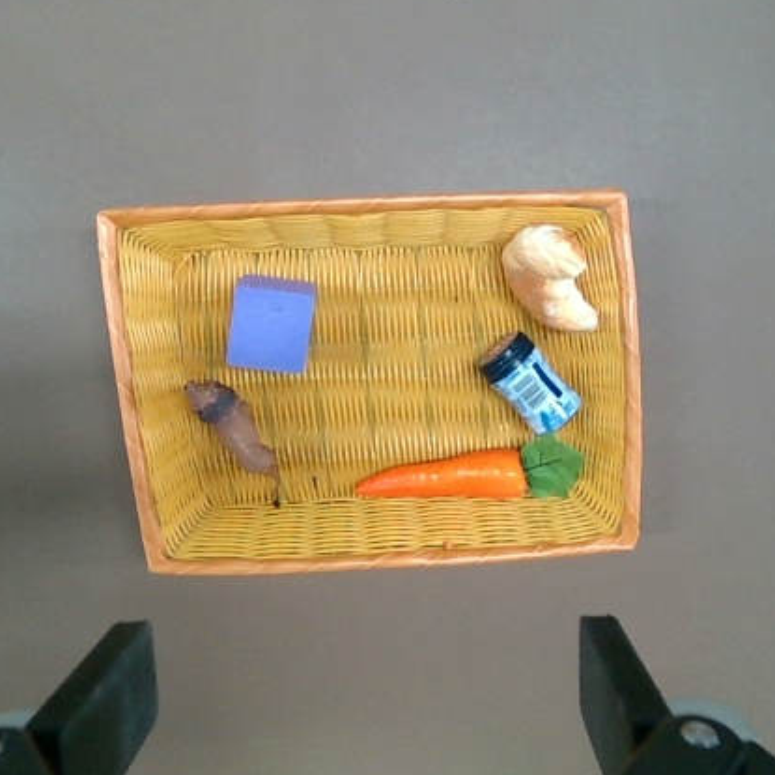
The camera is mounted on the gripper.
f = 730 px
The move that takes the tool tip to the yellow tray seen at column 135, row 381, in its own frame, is 20 centimetres to the left, 0 centimetres up and 38 centimetres forward.
